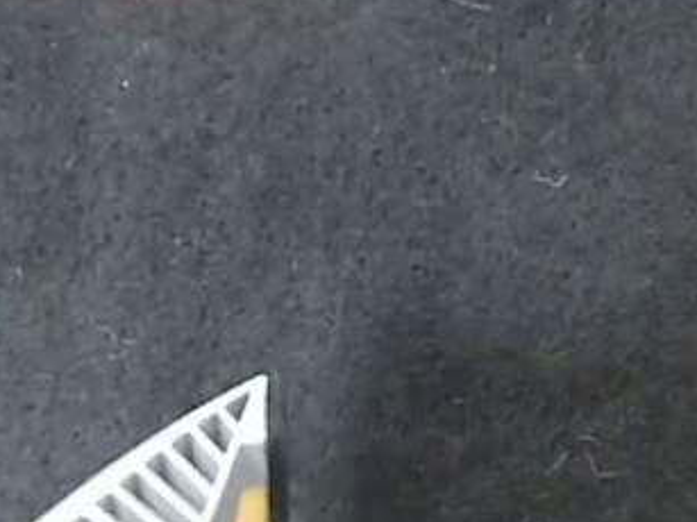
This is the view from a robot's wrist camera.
Question: What is the depth value of the point at column 639, row 520 (inches)?
Answer: 5.5

Question: Checking: how far is the point at column 577, row 234 from my camera right now (inches)?
Answer: 5.6

Question: How far back from the lens is the point at column 203, row 355 (inches)?
Answer: 5.7

